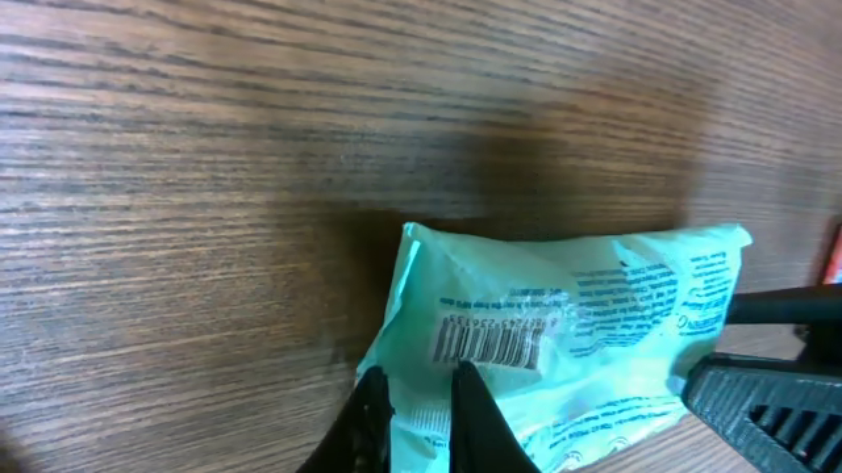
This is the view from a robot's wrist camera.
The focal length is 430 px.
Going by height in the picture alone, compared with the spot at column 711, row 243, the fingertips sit lower.
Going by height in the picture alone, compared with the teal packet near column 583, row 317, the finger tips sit lower.
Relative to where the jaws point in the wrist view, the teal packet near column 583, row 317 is 7 mm up.
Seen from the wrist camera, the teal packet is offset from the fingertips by 41 mm right.
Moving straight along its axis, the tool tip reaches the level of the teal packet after 17 mm.
